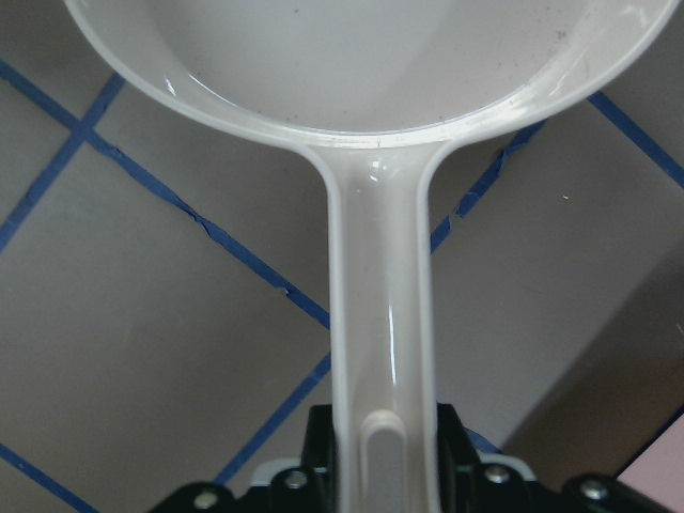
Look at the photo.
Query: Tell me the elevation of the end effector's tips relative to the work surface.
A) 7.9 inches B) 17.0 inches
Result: A) 7.9 inches
